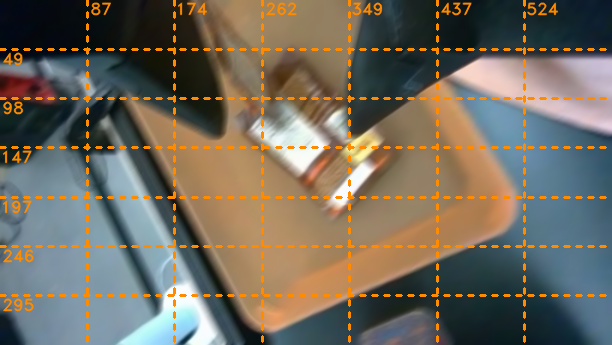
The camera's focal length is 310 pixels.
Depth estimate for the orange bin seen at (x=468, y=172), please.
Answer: 22.0cm, roughly.
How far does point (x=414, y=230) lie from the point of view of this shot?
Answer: I'd say 22.8cm.
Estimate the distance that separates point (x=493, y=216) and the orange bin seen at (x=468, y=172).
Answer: My estimate is 5.4cm.
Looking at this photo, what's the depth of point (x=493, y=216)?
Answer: Point (x=493, y=216) sits about 17.4cm away.
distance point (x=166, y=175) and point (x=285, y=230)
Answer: My estimate is 12.8cm.
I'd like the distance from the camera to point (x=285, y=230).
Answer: It's roughly 27.0cm from the lens.
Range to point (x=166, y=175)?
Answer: Point (x=166, y=175) sits about 29.5cm away.
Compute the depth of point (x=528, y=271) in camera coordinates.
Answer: Around 21.8cm.
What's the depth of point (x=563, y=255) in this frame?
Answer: The camera is 21.0cm from point (x=563, y=255).
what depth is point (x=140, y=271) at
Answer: Its depth is about 153.3cm.
